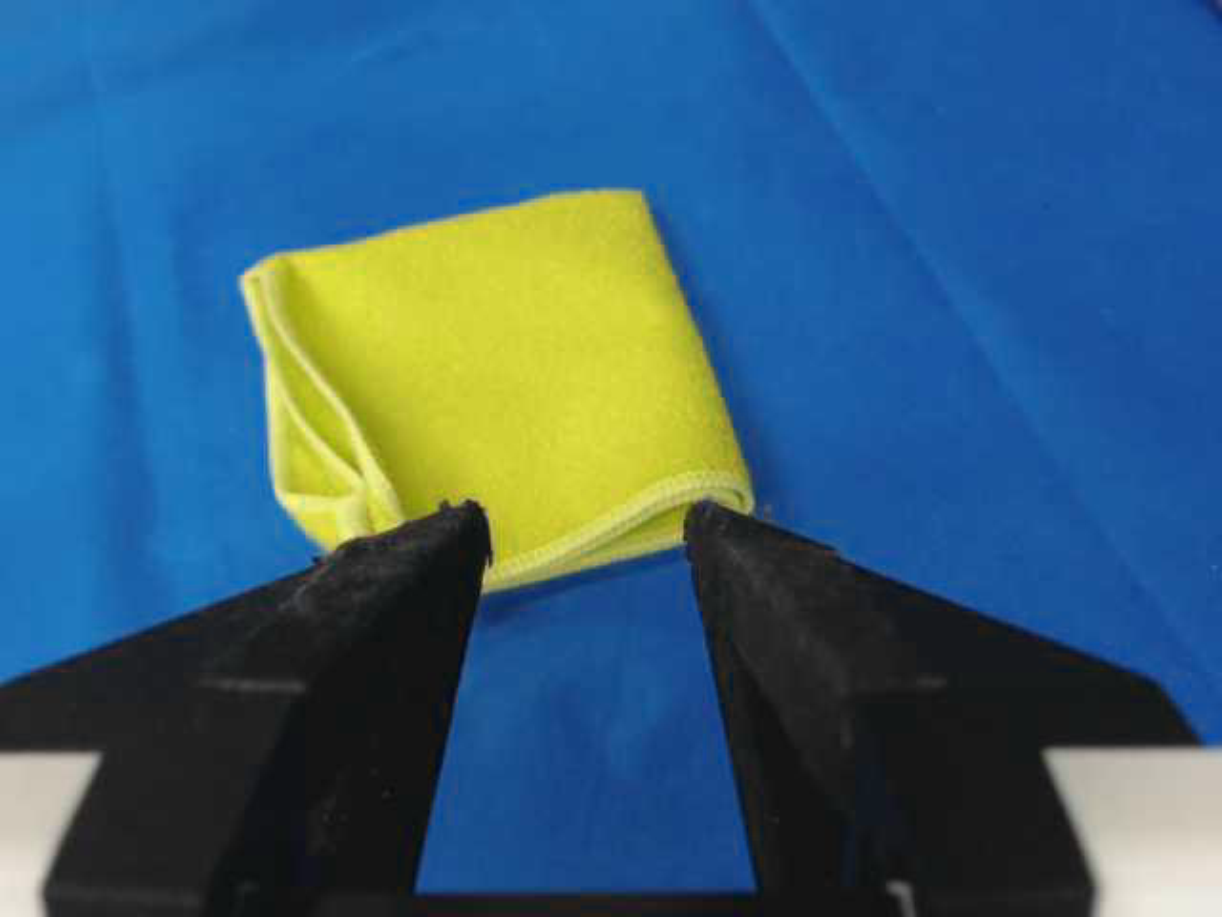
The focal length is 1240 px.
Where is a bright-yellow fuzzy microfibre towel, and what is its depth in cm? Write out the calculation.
Location: (506, 358)
Endpoints: (269, 447), (704, 353)
Span in the image = √((704 - 269)² + (447 - 353)²) = 445 px
Physical span ≈ 14.2 cm
Depth = focal length × physical span / span in the image = 1240 × 14.2 / 445 = 39.6 cm
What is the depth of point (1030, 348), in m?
0.40
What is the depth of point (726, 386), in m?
0.41
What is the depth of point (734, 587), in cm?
12.3
